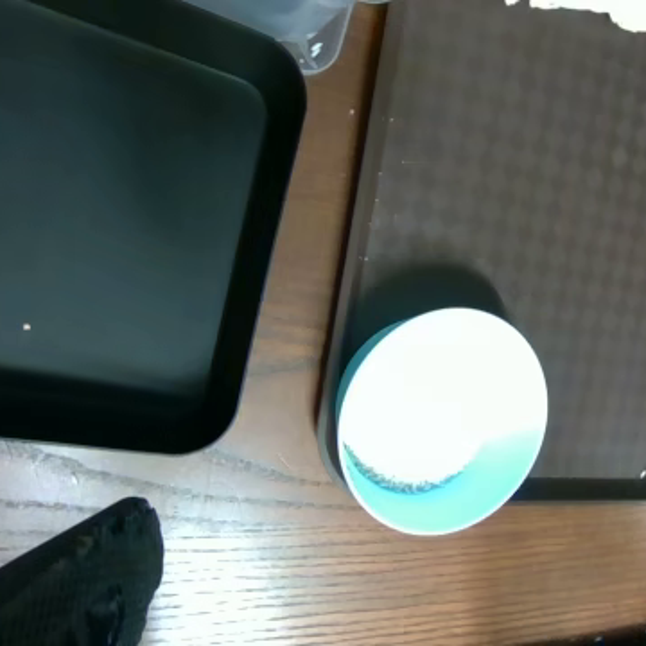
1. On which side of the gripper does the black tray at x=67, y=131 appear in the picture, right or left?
Left.
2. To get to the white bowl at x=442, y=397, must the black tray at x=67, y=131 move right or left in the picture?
Right.
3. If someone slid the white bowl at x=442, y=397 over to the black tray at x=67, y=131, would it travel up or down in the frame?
Up.
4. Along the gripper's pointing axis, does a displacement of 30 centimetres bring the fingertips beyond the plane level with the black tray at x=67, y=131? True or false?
True.
